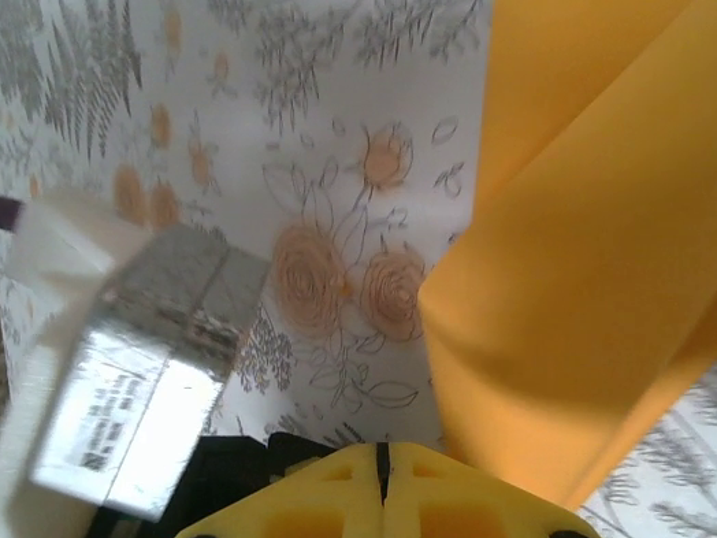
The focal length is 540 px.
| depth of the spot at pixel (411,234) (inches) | 6 |
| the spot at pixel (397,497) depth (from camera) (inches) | 3 |
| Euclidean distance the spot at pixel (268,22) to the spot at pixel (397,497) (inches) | 6 |
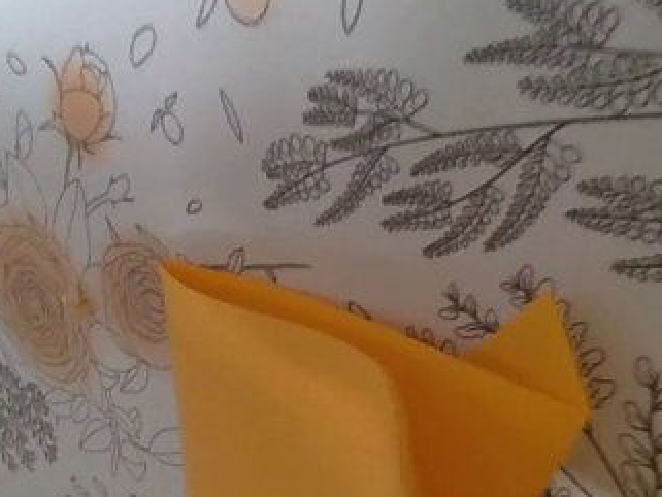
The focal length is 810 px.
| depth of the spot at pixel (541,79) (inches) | 4 |
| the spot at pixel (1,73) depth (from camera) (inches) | 6 |
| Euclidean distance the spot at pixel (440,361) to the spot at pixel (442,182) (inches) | 1 |
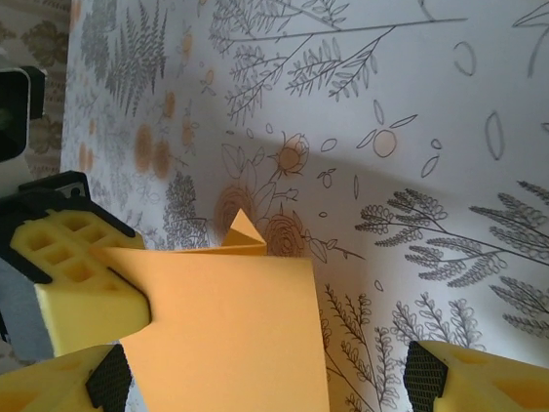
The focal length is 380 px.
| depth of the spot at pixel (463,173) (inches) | 4 |
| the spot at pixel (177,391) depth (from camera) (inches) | 6 |
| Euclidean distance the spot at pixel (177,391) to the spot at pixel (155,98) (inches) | 8 |
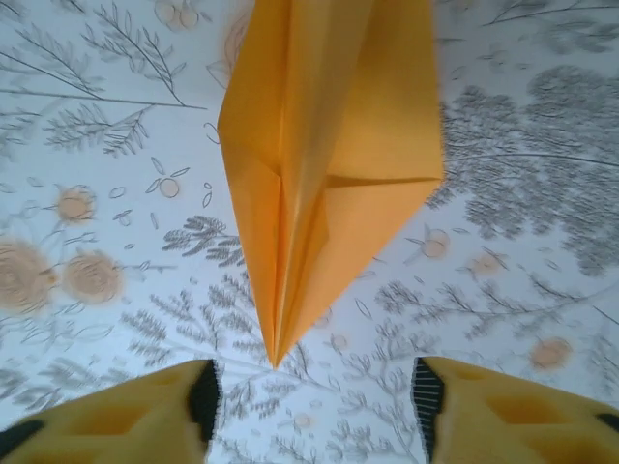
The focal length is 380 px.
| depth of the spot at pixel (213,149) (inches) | 7 |
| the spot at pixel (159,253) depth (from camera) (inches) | 8 |
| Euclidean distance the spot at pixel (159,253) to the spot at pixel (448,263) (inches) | 6 |
